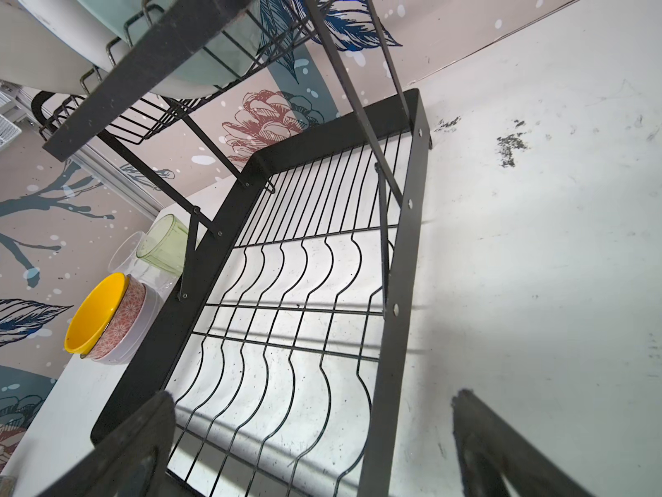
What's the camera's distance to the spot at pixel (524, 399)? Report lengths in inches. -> 7.2
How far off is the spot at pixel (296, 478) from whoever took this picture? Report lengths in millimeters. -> 219
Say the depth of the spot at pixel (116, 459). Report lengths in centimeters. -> 6.5
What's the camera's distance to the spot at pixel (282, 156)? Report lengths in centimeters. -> 44.9
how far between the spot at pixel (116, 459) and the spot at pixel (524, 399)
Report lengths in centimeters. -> 21.2
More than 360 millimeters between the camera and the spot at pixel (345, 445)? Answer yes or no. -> no
